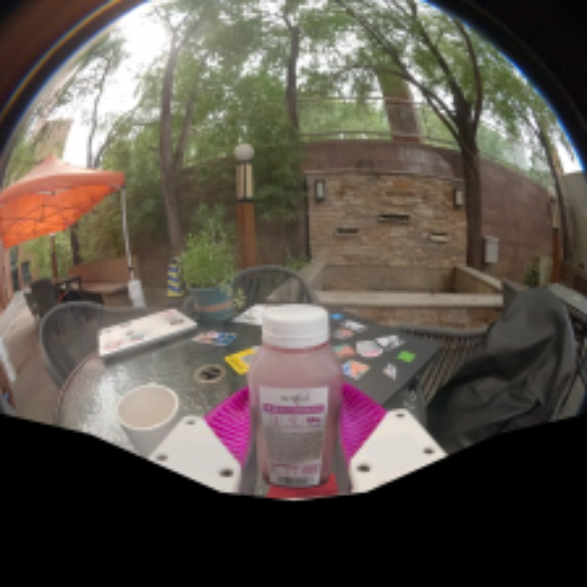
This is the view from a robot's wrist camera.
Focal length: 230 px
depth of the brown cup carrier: not in this picture
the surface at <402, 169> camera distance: 2.79 m
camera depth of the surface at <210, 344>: 0.49 m
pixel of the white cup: <150, 412>
